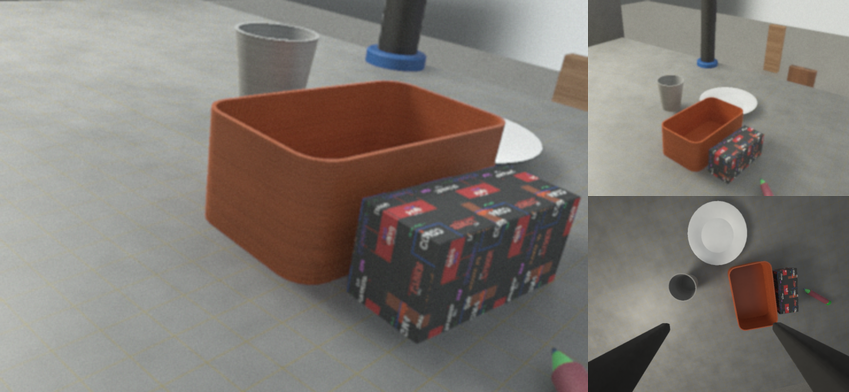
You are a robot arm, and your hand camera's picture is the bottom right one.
camera range to the cup located at <683, 286>: 0.451 meters
Euclidean the cup located at <683, 286>–the bin located at <753, 295>: 0.245 meters
distance from camera to pixel <837, 233>: 0.406 meters
the plate located at <717, 233> distance to camera: 0.412 meters
